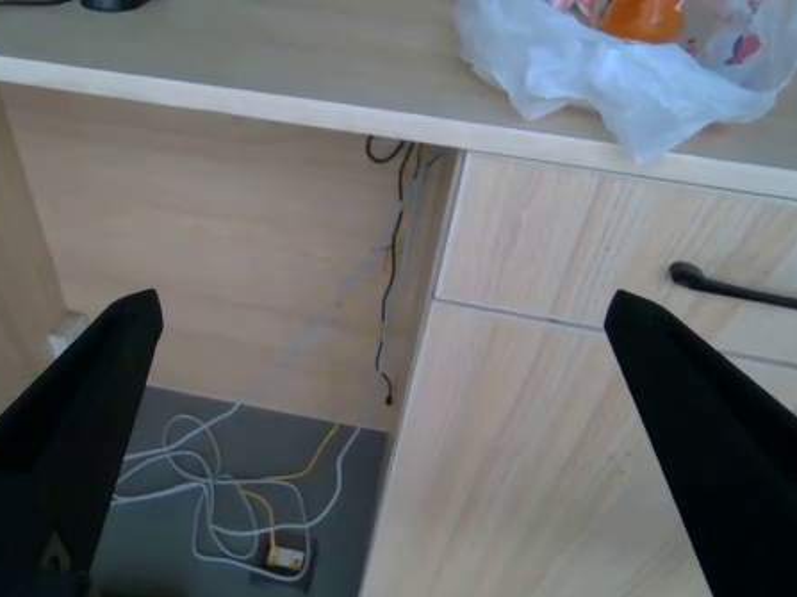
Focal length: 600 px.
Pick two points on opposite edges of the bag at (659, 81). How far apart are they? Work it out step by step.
True size ~ 20.6 cm
Endpoints: (491, 81), (787, 81)
Size in pixels = 787 - 491 = 296 px
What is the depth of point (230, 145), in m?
0.984
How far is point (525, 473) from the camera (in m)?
0.632
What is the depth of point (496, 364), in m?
0.536
